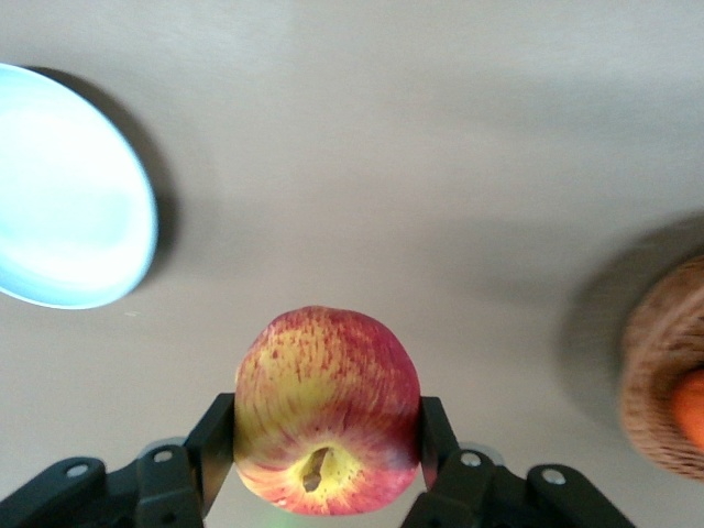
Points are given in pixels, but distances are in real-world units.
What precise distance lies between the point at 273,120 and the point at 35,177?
20.1 centimetres

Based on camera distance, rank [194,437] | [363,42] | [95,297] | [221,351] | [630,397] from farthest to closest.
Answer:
1. [221,351]
2. [95,297]
3. [630,397]
4. [363,42]
5. [194,437]

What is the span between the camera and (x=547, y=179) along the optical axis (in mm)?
323

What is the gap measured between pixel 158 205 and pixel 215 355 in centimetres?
15.5

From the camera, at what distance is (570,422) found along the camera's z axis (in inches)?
16.77

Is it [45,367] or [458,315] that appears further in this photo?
[45,367]

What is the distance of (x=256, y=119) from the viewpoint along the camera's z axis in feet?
1.04

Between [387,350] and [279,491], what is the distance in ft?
0.19

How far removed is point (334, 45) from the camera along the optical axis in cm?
29.3

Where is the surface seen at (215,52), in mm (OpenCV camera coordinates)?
(-99, -153, 299)

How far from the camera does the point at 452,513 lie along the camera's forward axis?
0.09 metres

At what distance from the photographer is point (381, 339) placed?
0.15 meters

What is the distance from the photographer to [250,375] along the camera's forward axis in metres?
0.14

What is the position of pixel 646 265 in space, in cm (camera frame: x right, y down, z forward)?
(23.9, -0.2, 34.8)

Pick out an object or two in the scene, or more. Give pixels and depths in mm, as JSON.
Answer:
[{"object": "apple", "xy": [326, 408], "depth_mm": 128}, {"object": "blue plate", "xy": [67, 199], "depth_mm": 347}]

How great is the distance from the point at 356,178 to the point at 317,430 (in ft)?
0.78

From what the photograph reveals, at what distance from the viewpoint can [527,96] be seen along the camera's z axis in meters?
0.30

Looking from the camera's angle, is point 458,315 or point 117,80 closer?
point 117,80
